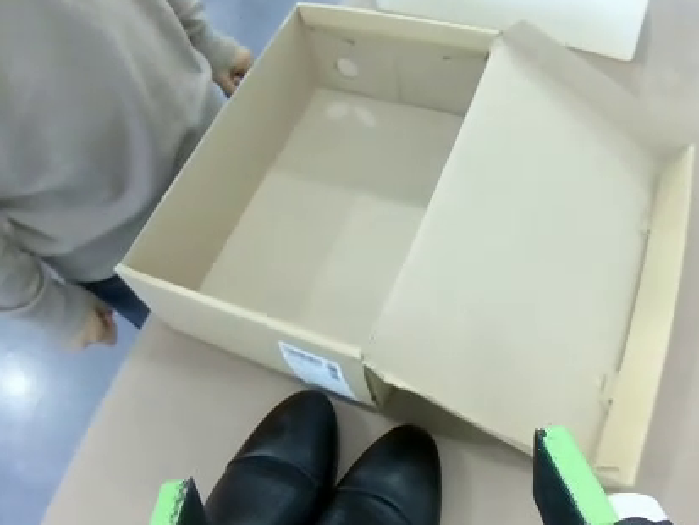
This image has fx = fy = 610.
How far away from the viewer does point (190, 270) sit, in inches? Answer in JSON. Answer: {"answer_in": 21.8}
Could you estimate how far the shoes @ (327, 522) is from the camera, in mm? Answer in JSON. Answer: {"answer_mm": 401}
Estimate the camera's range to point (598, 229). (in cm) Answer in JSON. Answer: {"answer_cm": 51.6}
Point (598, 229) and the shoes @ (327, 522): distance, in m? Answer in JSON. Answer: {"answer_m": 0.336}
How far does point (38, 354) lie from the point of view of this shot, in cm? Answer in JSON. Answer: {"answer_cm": 167.3}
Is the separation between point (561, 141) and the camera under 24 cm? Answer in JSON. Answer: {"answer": false}
